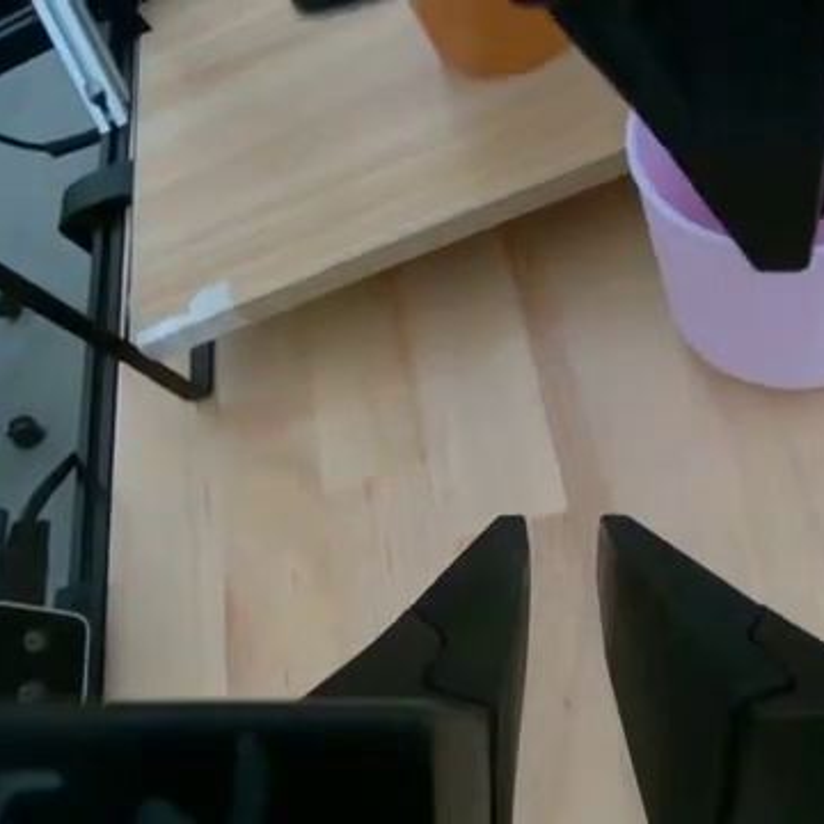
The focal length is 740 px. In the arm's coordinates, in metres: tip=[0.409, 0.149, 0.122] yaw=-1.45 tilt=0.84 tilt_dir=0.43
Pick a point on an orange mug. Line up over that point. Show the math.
Orange mug: pixel (495, 37)
Going straight down, the gripper lands at: (681, 655)
Error right in the image: about -0.038 m
Error up in the image: about 0.209 m
Image right, in the arm's axes = (cos(yaw), sin(yaw)) = (cos(-1.45), sin(-1.45)) = (0.121, -0.993)
Image up, in the arm's axes = (-sin(yaw), cos(yaw)) = (0.993, 0.121)
Move = error right * image right + error up * image up = -0.038 * (0.121, -0.993) + 0.209 * (0.993, 0.121) = (0.203, 0.063) m
New position = tip + move = (0.409, 0.149) + (0.203, 0.063) = (0.612, 0.212) m
Distance to move = sqrt(0.203^2 + 0.063^2) = 0.213 m
Lined up already (within 0.02 m)? 0.213 >= 0.02, so no
